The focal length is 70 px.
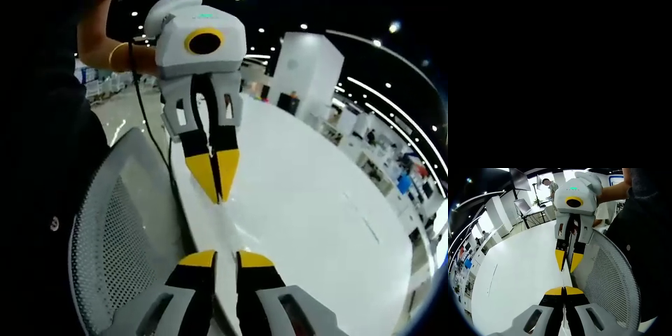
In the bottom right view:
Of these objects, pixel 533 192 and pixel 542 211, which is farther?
pixel 533 192

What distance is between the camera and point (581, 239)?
0.143 meters

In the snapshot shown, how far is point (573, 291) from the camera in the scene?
3.51 inches

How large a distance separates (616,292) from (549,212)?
6.985 ft

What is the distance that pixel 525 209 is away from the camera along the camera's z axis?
0.752 meters

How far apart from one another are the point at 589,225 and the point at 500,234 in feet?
15.397

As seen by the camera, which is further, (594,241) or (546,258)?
(546,258)

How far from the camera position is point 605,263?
0.602 feet

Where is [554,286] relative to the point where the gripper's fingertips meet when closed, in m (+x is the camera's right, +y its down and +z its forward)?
(-0.029, 0.085, 0.147)

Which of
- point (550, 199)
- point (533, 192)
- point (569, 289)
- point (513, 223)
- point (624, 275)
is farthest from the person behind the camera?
point (513, 223)

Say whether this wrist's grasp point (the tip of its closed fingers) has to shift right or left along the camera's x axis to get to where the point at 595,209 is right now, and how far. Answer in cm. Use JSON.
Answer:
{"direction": "right", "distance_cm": 5.8}

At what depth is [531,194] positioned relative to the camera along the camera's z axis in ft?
9.271

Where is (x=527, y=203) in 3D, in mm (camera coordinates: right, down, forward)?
(-526, -730, 839)

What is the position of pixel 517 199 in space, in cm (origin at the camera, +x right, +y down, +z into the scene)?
(-58.0, -68.4, 63.7)

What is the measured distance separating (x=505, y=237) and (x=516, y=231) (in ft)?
2.747

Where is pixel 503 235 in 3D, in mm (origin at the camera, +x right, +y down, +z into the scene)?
(-3308, -967, 3168)

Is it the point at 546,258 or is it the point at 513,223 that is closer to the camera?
the point at 546,258

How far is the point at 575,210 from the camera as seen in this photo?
12.1 cm

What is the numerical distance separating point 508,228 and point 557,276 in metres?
4.434

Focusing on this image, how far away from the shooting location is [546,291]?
263 millimetres

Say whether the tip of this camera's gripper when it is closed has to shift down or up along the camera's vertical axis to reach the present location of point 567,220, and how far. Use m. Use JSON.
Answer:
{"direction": "up", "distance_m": 0.117}

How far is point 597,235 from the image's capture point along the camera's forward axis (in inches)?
7.94

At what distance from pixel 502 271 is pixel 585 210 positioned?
580mm

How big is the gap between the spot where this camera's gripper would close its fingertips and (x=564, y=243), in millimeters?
74

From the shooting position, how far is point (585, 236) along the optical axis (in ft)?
0.462

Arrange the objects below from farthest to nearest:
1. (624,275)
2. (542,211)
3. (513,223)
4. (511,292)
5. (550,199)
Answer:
1. (513,223)
2. (550,199)
3. (542,211)
4. (511,292)
5. (624,275)

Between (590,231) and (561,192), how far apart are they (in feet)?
0.301
